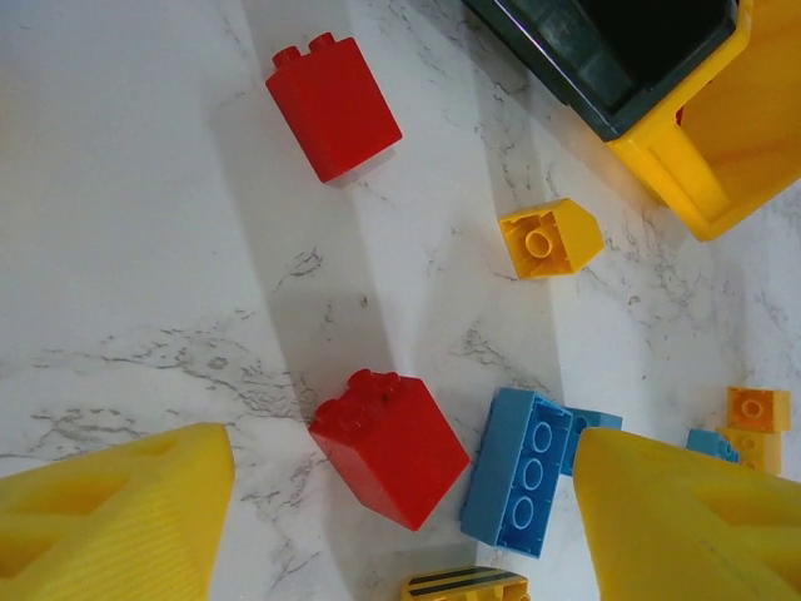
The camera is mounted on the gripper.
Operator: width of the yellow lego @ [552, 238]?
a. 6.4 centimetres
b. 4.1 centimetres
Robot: b
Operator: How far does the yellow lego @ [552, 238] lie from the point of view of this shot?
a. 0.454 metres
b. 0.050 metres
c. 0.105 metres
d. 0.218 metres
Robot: d
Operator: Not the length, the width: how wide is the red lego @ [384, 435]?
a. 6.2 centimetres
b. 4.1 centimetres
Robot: b
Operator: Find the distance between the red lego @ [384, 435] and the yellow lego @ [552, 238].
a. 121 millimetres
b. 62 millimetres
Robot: a
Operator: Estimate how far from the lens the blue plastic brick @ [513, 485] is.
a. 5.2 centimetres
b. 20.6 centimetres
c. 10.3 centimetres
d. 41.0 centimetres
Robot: b
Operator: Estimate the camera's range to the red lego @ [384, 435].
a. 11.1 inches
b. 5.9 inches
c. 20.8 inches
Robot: b
